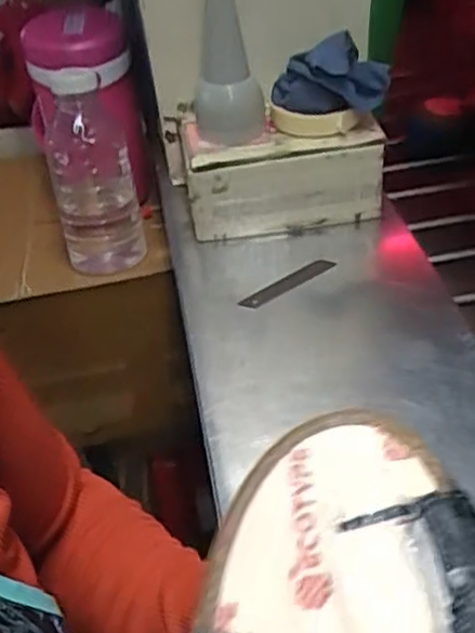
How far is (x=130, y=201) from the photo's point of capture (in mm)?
810

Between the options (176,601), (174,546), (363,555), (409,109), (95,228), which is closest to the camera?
(363,555)

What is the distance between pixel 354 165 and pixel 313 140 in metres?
0.047

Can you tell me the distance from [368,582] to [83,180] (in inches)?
26.58

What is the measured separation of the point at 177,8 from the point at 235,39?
6.0cm

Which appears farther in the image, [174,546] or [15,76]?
[15,76]

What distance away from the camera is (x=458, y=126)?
0.898 m

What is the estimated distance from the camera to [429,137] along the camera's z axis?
36.56 inches

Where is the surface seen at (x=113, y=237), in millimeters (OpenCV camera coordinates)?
(-145, -92, 815)

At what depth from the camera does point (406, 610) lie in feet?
0.590

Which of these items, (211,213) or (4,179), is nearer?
(211,213)

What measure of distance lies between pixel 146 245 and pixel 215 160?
255mm

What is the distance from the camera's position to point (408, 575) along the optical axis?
18.5 centimetres

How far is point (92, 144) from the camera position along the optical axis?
75.0cm

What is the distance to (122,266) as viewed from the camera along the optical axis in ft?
2.824

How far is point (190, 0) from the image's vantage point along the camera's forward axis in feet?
2.068

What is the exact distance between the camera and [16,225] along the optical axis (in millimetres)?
966

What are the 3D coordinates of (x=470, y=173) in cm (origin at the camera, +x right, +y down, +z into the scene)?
(30.3, -18.6, 89.5)

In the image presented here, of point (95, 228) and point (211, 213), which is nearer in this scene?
point (211, 213)

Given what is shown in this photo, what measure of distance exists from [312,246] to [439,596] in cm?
55.8

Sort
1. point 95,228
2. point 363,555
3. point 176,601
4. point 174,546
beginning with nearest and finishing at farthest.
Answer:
point 363,555 → point 176,601 → point 174,546 → point 95,228

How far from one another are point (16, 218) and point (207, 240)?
379 millimetres

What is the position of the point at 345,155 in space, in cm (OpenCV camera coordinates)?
(10.4, -15.5, 66.4)
